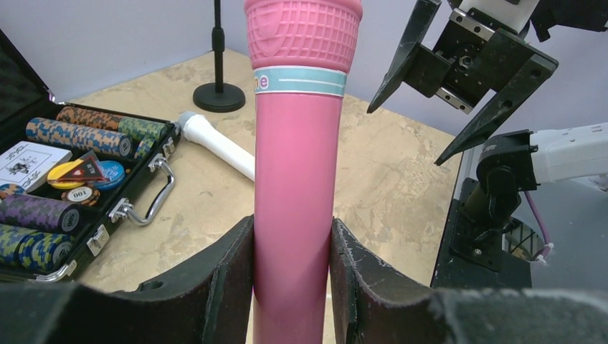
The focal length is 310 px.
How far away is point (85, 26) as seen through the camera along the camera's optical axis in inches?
22.76

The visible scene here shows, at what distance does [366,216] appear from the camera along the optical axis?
477 mm

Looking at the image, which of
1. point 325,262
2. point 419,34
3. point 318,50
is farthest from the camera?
point 419,34

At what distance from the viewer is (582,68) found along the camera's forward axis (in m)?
0.568

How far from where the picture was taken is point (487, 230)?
18.40 inches

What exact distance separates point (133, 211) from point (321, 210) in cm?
34.5

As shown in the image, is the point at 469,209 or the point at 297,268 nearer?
the point at 297,268

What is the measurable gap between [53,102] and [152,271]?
14.25 inches

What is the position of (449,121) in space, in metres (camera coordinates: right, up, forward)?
(0.333, 0.126, 0.727)

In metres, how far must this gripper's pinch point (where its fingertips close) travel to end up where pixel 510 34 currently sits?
0.270

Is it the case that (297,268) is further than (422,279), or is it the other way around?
(422,279)

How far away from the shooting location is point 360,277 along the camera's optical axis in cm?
7.9

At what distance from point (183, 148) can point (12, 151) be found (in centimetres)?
22.2

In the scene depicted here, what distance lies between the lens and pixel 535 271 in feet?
1.435

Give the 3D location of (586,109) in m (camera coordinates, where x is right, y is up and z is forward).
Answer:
(0.543, 0.128, 0.596)

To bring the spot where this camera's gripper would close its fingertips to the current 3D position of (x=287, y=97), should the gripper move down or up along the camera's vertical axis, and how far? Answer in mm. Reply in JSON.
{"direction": "up", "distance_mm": 52}

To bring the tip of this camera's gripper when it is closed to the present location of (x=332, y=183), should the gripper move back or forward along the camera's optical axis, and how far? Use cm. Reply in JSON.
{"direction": "back", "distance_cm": 2.4}

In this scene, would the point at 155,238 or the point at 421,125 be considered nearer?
the point at 155,238

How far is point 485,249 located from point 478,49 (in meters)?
0.292

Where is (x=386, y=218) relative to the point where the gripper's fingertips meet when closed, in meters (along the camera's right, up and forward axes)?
(0.130, -0.045, 0.332)

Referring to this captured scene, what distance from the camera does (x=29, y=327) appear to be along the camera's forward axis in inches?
1.24

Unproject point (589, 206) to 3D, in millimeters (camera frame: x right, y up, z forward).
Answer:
(528, -60, 574)

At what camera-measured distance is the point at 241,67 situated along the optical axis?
0.813 metres

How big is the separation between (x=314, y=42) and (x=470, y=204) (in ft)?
1.529

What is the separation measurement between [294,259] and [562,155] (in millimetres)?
410

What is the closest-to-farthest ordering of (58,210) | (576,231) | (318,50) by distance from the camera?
(318,50) < (58,210) < (576,231)

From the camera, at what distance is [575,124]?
0.617 meters
